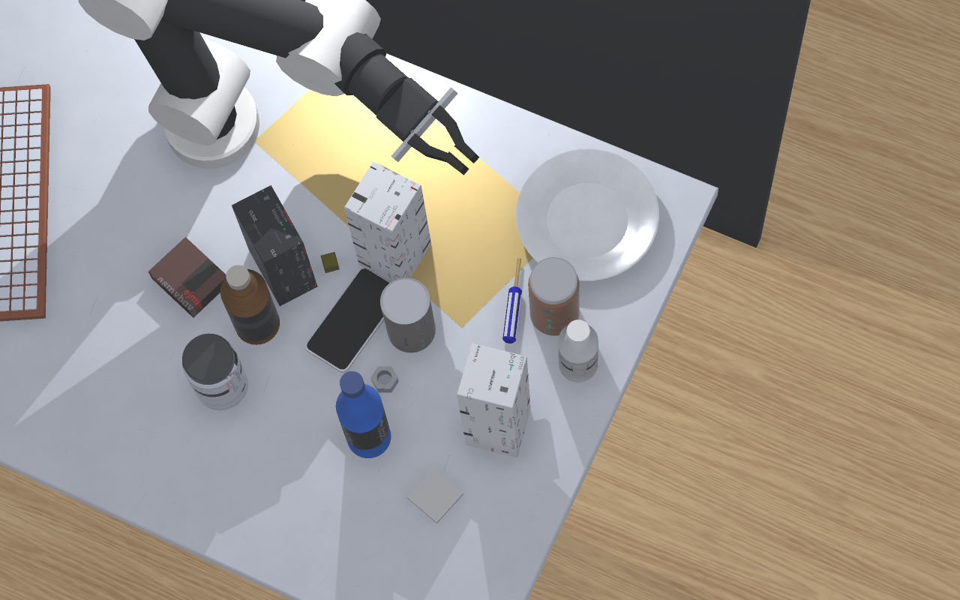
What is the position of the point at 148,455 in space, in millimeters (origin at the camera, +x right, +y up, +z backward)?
(-449, -210, -2834)

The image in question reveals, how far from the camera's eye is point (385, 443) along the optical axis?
279.8cm

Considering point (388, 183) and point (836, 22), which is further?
point (836, 22)

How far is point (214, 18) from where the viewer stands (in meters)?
2.670

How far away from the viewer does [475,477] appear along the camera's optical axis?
9.195 ft

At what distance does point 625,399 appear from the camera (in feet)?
12.217

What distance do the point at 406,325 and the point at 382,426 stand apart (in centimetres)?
13.8

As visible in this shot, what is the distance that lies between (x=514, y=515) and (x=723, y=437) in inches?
38.85

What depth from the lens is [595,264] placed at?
289.3 cm

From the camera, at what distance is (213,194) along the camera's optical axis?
2.967 m

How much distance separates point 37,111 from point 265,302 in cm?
49.9

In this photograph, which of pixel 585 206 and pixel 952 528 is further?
pixel 952 528

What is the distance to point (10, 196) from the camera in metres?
2.962

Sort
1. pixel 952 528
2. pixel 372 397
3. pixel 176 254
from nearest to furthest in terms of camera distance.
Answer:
pixel 372 397 → pixel 176 254 → pixel 952 528

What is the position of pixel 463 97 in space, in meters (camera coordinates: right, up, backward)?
(-0.023, 0.291, -3.004)

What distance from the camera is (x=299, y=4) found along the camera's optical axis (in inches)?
107.98

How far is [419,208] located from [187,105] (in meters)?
0.350
